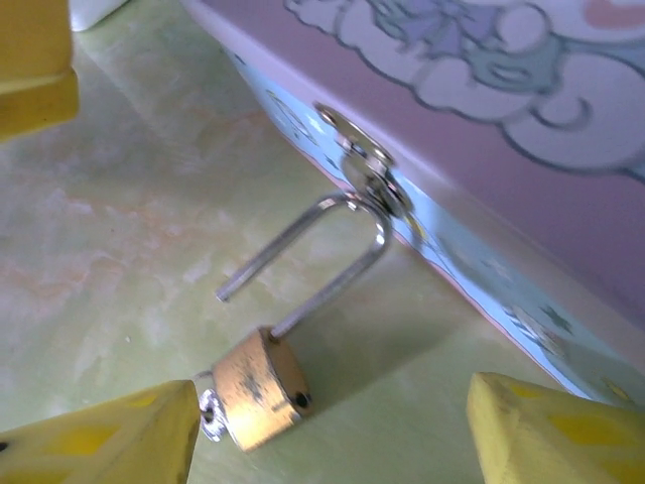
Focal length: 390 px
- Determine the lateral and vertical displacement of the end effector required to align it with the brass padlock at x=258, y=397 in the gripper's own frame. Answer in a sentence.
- Centering the claw on the brass padlock at x=258, y=397 means moving it 2.1 cm left and 1.8 cm down.
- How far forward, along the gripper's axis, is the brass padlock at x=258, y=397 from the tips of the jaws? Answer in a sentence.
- In the pointing direction, the distance still to close between the jaws and the brass padlock at x=258, y=397 is 1.7 cm.
